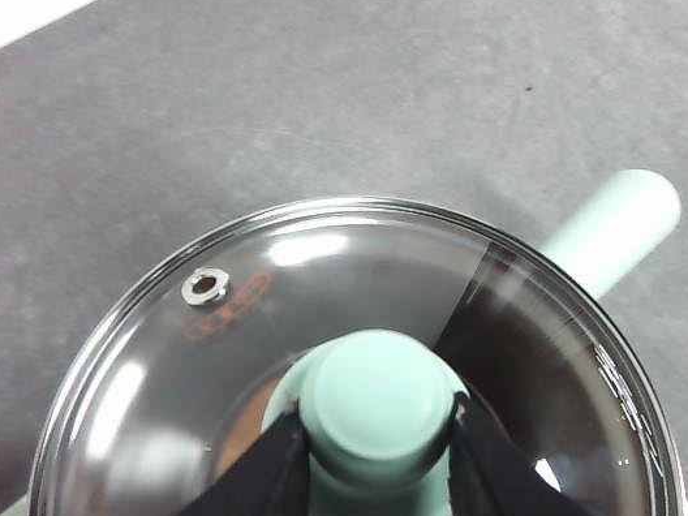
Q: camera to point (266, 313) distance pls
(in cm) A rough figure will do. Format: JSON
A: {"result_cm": 18}
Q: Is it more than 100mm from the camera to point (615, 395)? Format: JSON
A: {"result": true}
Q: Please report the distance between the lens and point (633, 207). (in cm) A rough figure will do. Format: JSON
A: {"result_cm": 22}
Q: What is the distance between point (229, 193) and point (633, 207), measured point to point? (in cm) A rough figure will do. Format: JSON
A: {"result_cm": 24}
